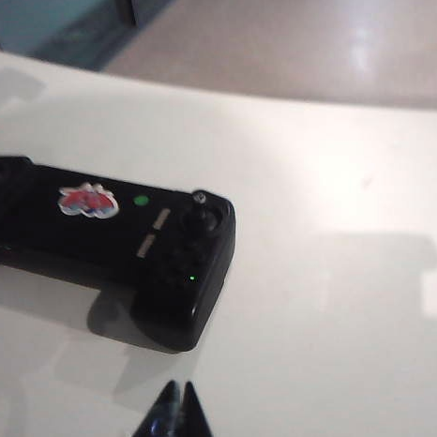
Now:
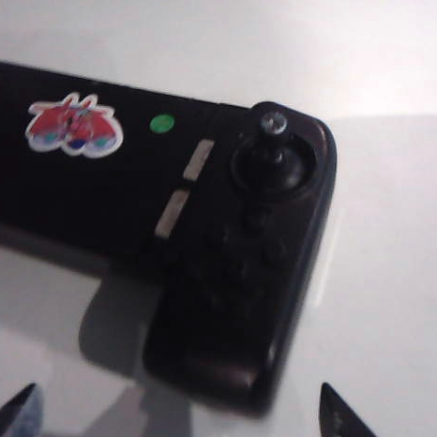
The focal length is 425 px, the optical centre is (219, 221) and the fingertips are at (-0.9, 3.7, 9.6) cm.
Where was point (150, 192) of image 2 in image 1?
[134, 235]
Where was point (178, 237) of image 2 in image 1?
[149, 256]
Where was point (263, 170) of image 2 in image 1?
[195, 221]
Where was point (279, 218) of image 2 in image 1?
[202, 243]
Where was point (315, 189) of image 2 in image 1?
[222, 231]
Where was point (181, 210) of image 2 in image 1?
[151, 244]
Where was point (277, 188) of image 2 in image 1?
[202, 231]
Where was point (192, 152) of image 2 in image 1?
[158, 215]
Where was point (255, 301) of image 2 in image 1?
[189, 280]
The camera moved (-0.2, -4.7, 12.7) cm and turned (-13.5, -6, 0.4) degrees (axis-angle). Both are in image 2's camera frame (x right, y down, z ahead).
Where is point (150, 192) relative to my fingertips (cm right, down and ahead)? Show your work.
In image 1: (134, 235)
Lens distortion: small
With the camera's turn undone = (134, 235) rotated by (13.5, 6, -0.4) degrees = (178, 135)
Parallax in y = 135 - 192 = -57 px
Pixels from centre = 135 - 221 = -86 px
Depth = (focal length * move down - pixels from centre * move ahead) / parallax = (425 * (-4.7) - (-86) * 12.7) / (-57) = (-1997.5 - (-1092.2)) / (-57) = -905.3 / (-57) = 15.9 cm
Right of the camera = (x - centre x) * depth / focal length = (150 - 219) * 15.9 / 425 = -2.6 cm
Down from the camera = (y - centre y) * depth / focal length = (192 - 221) * 15.9 / 425 = -1.1 cm
Offset = (right, down, depth) - fingertips = (-2.6, -1.1, 15.9) - (-0.9, 3.7, 9.6) = (-1.7, -4.8, 6.3) cm
Between the fingers? no
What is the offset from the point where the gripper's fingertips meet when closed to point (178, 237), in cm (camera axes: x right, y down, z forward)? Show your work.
In image 1: (149, 256)
Lens distortion: small
With the camera's turn undone = (149, 256) rotated by (13.5, 6, -0.4) degrees = (194, 156)
Parallax in y = 156 - 237 = -81 px
Pixels from centre = 156 - 221 = -65 px
Depth = (focal length * move down - pixels from centre * move ahead) / parallax = (425 * (-4.7) - (-65) * 12.7) / (-81) = (-1997.5 - (-825.5)) / (-81) = -1172 / (-81) = 14.5 cm
Right of the camera = (x - centre x) * depth / focal length = (178 - 219) * 14.5 / 425 = -1.4 cm
Down from the camera = (y - centre y) * depth / focal length = (237 - 221) * 14.5 / 425 = 0.5 cm
Offset = (right, down, depth) - fingertips = (-1.4, 0.5, 14.5) - (-0.9, 3.7, 9.6) = (-0.5, -3.2, 4.9) cm
Between the fingers? no
